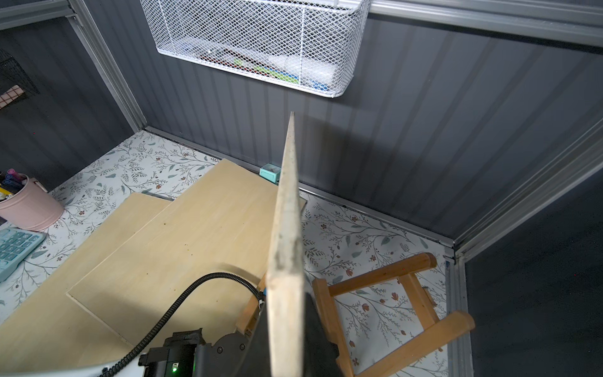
Prompt: Which is the more distant of the surface at [116, 88] and the surface at [425, 175]?
Response: The surface at [116, 88].

Prompt: the depth at the surface at [100, 277]? A rough figure will do.
Response: 0.42 m.

Prompt: how far away is the surface at [463, 108] from the camera in this shot
A rough figure will do.
Response: 0.39 m.

Prompt: Find the distance between the surface at [282, 307] and the camera. A rough figure will do.
Response: 0.06 m.

Prompt: What is the depth value of the surface at [244, 240]? A rough figure will do.
Response: 0.50 m.

Prompt: how far away is the surface at [290, 104] from the camera in this shot
A rough figure will do.
Response: 0.53 m.

